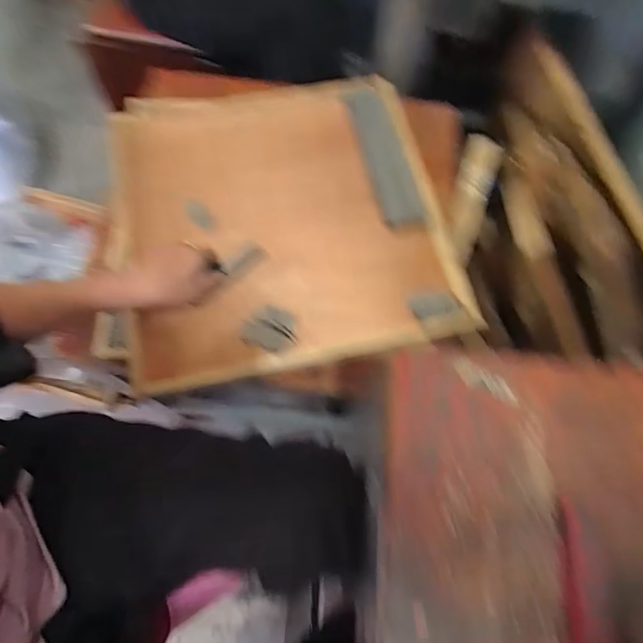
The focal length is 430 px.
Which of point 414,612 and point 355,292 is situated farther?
point 355,292

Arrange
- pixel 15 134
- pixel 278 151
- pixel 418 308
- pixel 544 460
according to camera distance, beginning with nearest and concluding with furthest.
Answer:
pixel 544 460 → pixel 418 308 → pixel 278 151 → pixel 15 134

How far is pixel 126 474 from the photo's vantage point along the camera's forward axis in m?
0.401

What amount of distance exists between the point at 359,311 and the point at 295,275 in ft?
0.312

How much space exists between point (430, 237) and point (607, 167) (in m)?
0.314

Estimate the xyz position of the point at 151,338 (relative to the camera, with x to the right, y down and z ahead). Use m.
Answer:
(-0.211, 0.021, 0.527)

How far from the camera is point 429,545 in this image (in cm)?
26.6

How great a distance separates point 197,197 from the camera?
1.899 feet

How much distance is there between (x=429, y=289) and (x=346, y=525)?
293 mm

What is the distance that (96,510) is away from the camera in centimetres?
39.3

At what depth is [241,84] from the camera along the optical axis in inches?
26.04

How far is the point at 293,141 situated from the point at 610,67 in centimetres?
65.0

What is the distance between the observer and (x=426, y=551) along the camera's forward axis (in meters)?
0.266

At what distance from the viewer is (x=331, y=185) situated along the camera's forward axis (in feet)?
1.972

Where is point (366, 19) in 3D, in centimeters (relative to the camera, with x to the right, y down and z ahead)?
(7.4, -50.0, 70.4)

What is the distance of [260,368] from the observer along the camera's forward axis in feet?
1.534

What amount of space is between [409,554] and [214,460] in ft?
0.688

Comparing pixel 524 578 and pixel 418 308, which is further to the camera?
pixel 418 308

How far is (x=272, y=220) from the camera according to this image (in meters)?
0.581

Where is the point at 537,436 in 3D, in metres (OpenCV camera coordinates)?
(0.147, 0.078, 0.289)

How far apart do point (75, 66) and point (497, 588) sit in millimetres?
1753

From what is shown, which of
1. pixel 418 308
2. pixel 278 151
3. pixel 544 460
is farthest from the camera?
pixel 278 151
